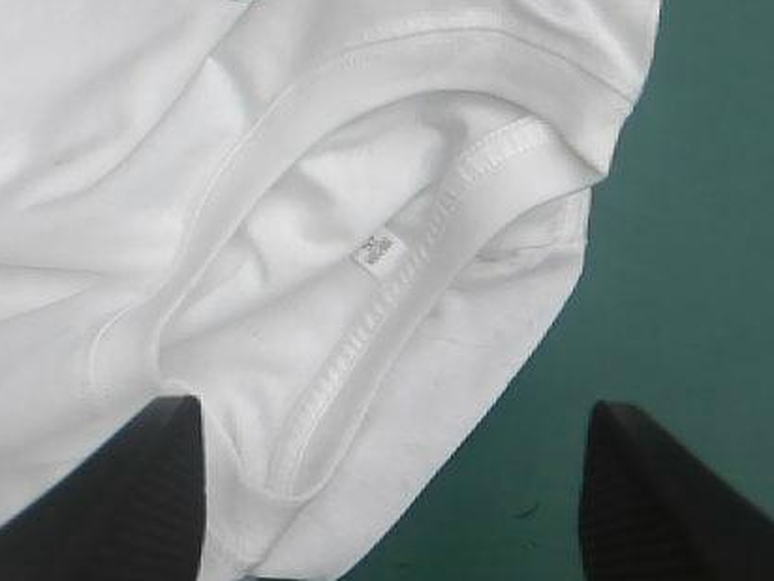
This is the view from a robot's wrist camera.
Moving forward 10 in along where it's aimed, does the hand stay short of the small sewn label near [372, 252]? no
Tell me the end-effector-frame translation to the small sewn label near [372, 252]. left by 0.2 in, then down by 1.7 in, then forward by 6.9 in
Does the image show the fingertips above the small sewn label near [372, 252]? no
